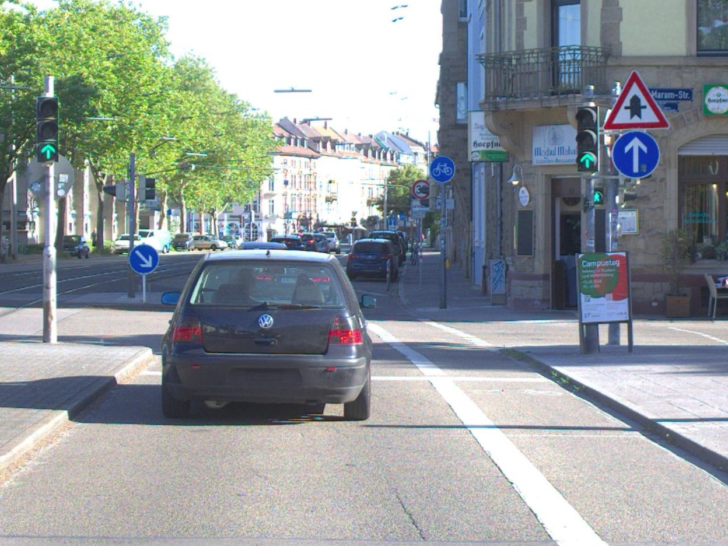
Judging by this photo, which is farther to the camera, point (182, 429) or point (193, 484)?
point (182, 429)

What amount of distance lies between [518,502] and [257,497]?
5.04 ft

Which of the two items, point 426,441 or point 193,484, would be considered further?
point 426,441

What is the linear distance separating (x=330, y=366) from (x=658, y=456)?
8.64 ft

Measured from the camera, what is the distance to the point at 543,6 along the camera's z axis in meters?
41.5

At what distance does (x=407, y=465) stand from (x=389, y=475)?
2.44ft

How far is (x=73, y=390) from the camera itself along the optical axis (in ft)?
59.7

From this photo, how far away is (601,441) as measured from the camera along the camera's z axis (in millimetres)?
15387

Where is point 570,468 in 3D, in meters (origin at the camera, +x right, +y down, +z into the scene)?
(1.40, 1.31, 13.54)

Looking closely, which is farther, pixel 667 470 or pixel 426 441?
pixel 426 441

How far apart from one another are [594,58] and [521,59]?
6473 mm

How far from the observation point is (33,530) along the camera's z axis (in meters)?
10.4

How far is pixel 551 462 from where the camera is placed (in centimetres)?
1394

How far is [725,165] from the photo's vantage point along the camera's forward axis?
40269mm

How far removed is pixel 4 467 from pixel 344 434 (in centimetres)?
388

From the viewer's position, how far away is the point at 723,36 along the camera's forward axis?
4028cm

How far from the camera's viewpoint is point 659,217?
131 ft

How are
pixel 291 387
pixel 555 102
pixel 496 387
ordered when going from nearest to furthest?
pixel 291 387 → pixel 496 387 → pixel 555 102

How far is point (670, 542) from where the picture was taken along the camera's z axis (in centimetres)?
1031

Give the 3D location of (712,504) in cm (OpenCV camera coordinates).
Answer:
(205, 135, 1178)

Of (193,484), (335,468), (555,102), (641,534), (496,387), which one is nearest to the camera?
(641,534)

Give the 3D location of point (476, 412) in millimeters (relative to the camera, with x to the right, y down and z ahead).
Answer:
(1002, 1234, 17816)

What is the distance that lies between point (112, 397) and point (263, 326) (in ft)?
9.39
